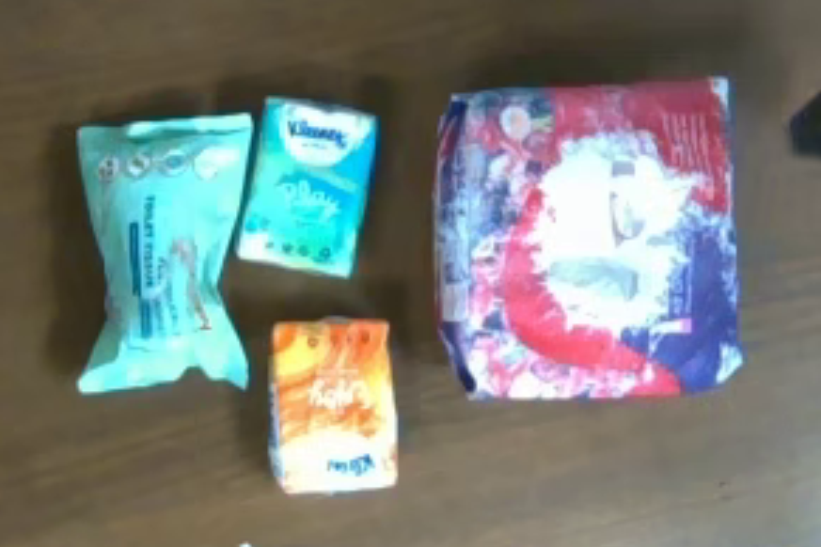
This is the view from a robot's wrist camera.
**Question:** How long is the teal box, measured along its longest visible side in inches?
**Answer:** 2.9 inches

**Question:** Looking at the picture, what's the actual width of the teal box in inches?
**Answer:** 1.9 inches

**Question:** What would you say the width of the orange packet near [331, 359] is in inches?
**Answer:** 2.1 inches

**Question:** How far away from the viewer does the teal box sit in inches?
**Answer:** 16.3 inches

